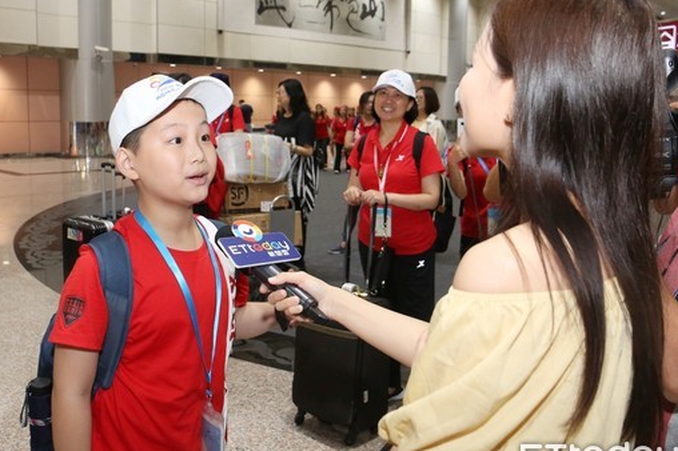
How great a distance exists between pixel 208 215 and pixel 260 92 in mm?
17896

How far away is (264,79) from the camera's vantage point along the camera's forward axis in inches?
847

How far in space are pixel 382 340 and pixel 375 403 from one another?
6.28ft

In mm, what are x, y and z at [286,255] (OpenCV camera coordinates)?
(-108, 61, 1389)

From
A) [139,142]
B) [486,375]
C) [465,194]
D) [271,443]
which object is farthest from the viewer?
[465,194]

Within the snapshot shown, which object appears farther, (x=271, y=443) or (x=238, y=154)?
(x=238, y=154)

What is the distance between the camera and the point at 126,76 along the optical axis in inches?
724

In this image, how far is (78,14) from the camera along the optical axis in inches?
637

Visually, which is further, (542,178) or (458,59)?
(458,59)

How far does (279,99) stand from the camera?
603 cm

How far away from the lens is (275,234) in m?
1.47

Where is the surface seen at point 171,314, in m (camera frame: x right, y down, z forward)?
(-0.37, 0.19, 1.50)

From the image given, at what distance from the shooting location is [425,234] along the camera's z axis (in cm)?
361

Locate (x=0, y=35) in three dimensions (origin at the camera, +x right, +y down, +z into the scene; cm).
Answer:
(-780, -439, 1580)

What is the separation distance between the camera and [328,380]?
2968 millimetres

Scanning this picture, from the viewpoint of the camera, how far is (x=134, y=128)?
1510mm

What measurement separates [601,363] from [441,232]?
3913mm

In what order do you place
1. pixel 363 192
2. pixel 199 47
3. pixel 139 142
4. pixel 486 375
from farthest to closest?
pixel 199 47 > pixel 363 192 > pixel 139 142 > pixel 486 375

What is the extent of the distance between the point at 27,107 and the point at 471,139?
18.6m

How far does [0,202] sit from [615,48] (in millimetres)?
10263

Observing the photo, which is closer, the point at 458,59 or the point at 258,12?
the point at 258,12

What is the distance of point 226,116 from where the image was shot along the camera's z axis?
17.5ft

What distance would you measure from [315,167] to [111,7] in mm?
12578
